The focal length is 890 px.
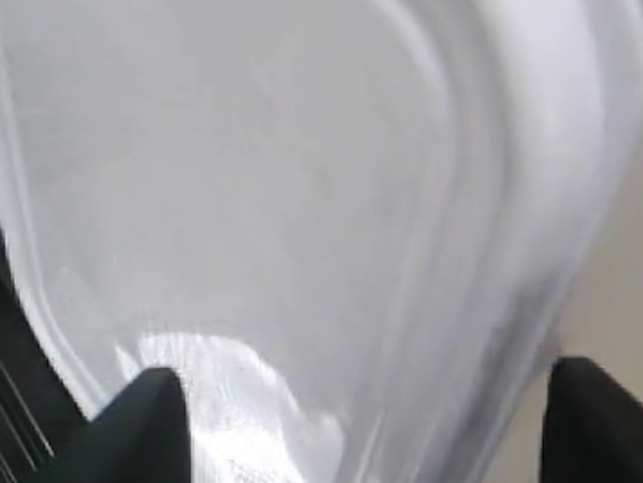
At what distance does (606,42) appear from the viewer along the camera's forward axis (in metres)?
0.135

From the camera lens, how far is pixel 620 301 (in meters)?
0.165

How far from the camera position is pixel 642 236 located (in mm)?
154

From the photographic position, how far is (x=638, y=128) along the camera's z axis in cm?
13.9

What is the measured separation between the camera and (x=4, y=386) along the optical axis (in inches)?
13.47

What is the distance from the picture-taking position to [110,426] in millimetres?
99

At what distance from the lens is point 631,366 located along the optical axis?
0.170m

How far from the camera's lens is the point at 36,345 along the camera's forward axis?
34.7 centimetres

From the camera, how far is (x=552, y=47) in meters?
0.136
